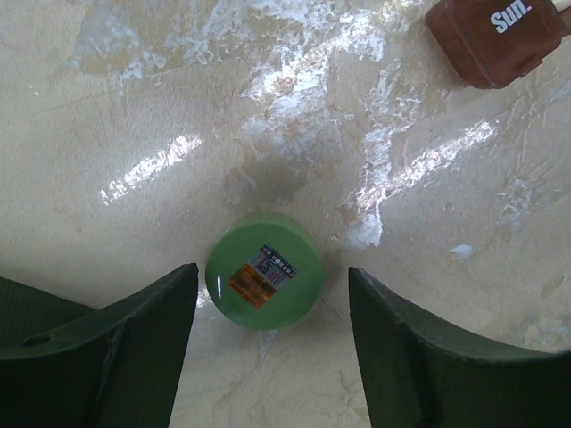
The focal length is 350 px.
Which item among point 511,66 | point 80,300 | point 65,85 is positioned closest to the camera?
point 511,66

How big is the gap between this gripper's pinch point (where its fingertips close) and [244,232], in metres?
0.022

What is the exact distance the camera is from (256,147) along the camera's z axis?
0.150 metres

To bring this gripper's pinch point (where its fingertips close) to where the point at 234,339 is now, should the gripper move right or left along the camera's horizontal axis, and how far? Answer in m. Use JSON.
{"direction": "left", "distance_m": 0.020}

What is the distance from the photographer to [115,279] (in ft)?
0.540

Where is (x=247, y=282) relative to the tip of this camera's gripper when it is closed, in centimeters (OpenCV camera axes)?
(-1.0, 0.3, -0.3)

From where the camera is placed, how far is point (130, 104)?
0.146 m

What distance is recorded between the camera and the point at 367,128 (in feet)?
0.486

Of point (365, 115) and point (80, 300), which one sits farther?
point (80, 300)

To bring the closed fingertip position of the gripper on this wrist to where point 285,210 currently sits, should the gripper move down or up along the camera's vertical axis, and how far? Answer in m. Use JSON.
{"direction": "up", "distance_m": 0.027}

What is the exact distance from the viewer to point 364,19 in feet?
0.452

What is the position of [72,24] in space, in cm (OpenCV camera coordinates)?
(-8.8, -7.7, 13.8)

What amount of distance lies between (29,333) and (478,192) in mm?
197

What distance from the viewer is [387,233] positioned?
0.159m

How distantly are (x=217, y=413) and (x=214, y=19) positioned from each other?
7.44 inches

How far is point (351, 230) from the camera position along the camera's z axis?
15.9cm

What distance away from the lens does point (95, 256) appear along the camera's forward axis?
0.530 ft

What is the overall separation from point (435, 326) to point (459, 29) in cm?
10.1

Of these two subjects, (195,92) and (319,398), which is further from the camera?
(319,398)

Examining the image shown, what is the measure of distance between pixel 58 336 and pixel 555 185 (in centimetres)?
19.1

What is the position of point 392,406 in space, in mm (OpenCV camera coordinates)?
(27, 50, 91)

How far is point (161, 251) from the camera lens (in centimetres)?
16.1

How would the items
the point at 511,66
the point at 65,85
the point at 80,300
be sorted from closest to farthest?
1. the point at 511,66
2. the point at 65,85
3. the point at 80,300

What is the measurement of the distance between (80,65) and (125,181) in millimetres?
50

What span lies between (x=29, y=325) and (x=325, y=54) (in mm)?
163

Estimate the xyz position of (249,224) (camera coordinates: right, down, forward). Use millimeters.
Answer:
(-17, 3, 140)
